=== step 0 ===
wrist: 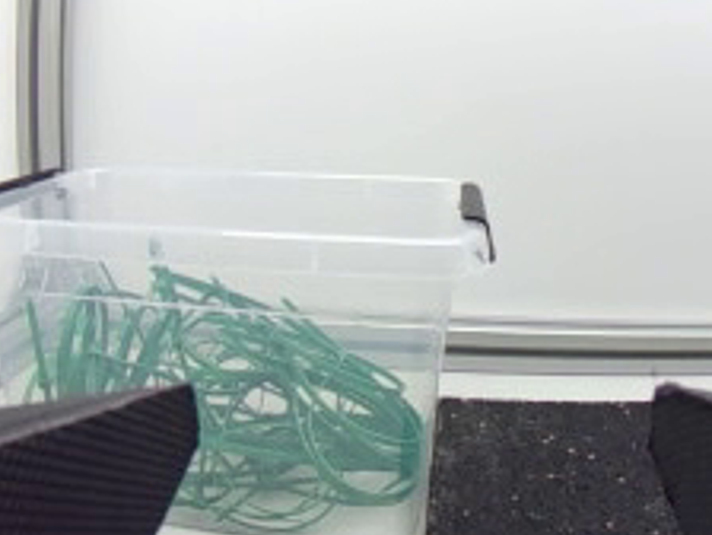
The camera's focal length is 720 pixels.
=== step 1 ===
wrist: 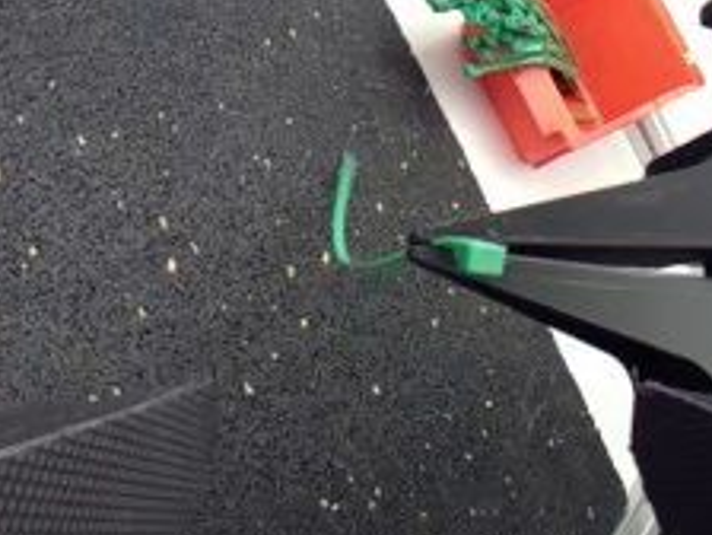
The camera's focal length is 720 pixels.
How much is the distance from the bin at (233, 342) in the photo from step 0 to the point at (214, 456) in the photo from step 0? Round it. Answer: 7 centimeters
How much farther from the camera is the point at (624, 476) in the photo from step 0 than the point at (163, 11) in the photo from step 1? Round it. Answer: 6 centimeters
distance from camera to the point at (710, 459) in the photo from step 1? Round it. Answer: 7 centimeters
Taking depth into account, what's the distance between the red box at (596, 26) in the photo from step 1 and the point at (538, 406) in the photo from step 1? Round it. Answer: 40 centimeters
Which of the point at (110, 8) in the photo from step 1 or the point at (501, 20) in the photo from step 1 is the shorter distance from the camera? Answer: the point at (110, 8) in the photo from step 1
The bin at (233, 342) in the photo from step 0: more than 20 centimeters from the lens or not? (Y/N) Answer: Y
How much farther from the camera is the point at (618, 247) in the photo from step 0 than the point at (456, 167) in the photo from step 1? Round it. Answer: 13 centimeters
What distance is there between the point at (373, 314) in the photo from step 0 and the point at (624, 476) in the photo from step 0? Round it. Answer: 21 centimeters
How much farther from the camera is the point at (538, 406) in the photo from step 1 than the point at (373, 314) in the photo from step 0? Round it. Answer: 14 centimeters
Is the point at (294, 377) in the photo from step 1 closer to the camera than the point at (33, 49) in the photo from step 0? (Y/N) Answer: Y
